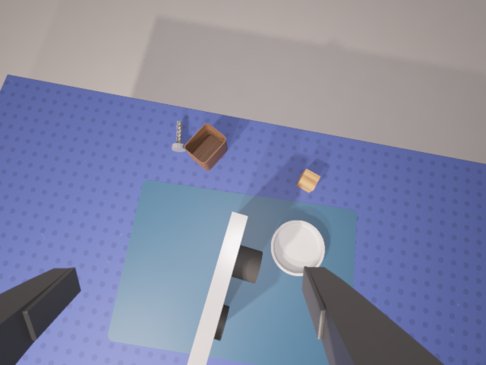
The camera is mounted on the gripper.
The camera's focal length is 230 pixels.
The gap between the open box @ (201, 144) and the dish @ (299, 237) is 18.6 cm.
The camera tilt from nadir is 11 deg.
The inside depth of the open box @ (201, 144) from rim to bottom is 5.7 cm.
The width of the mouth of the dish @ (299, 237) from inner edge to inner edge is 9.6 cm.
